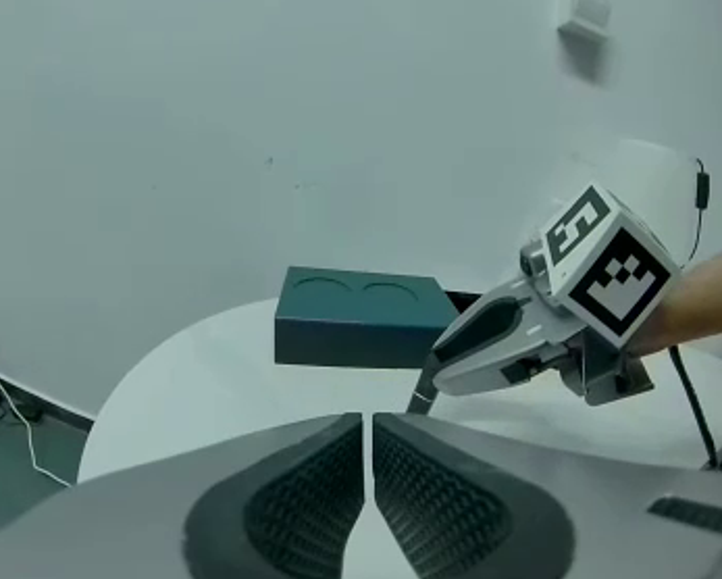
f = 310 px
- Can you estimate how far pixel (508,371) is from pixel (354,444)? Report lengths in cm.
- 15.7 cm
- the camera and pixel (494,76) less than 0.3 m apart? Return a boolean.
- false
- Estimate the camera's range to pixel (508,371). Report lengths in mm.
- 214 mm
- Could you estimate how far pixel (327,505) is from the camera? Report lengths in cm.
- 8.7 cm
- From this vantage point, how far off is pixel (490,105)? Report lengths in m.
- 0.470 m
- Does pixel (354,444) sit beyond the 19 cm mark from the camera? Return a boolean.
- false
